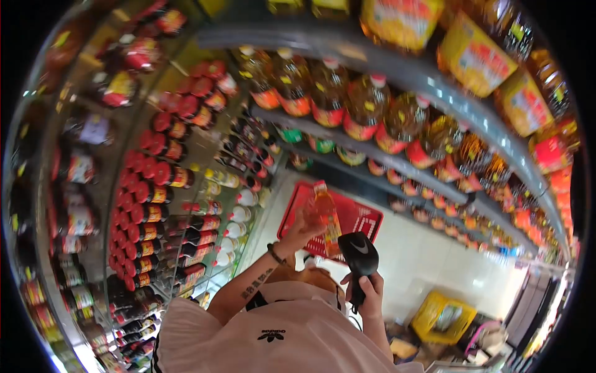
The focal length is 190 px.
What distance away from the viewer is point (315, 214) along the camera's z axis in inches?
18.99

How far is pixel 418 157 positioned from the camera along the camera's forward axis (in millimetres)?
491

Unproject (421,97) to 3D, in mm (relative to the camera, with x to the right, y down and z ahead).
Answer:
(278, -213, 314)

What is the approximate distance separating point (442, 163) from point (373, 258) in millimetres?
402

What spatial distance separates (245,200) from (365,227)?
70.6 cm

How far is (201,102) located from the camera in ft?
1.480

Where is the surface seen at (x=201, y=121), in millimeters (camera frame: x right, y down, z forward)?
(-283, -219, 499)

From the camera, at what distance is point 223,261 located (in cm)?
106.4

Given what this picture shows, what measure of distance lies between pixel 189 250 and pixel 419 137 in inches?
36.59

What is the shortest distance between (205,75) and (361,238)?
607 millimetres

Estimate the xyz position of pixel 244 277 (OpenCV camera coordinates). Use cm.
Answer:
(-13.3, 21.9, 45.2)

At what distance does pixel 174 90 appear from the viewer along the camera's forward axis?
44.3 cm

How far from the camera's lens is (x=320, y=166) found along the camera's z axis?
4.396 feet

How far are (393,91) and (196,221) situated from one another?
0.761 m

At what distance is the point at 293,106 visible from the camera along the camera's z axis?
551 mm

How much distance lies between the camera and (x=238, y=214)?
104.6cm

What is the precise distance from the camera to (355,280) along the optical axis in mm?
361
